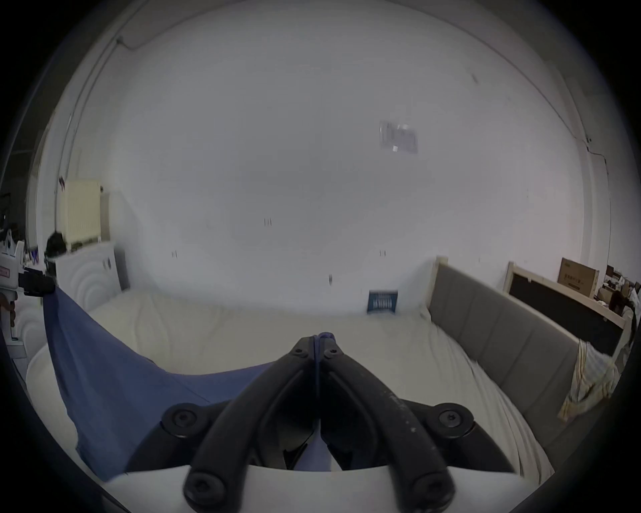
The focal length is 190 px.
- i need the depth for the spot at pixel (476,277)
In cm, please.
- approximately 101.7 centimetres
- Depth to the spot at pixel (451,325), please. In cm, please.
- approximately 69.9 centimetres
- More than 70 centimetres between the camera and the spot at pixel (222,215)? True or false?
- true
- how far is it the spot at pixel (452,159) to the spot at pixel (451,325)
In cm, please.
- approximately 93.0 centimetres
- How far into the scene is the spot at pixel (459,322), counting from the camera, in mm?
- approximately 649 millimetres
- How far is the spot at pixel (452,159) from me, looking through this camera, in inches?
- approximately 33.6 inches
